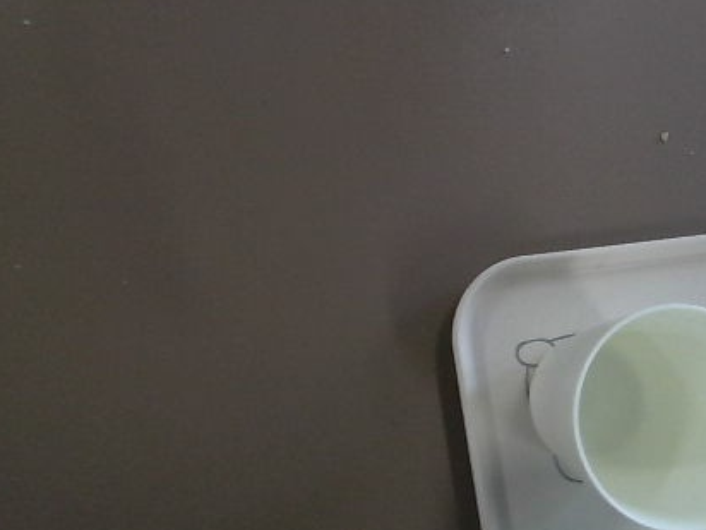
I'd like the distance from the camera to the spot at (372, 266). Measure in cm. 34.1 cm
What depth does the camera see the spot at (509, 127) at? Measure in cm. 35.2 cm
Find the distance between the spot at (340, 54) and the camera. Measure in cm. 34.9 cm
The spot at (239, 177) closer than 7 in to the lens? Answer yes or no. no
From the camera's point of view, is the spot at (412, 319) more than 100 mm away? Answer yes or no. yes
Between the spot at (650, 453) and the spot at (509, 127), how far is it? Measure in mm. 153 mm
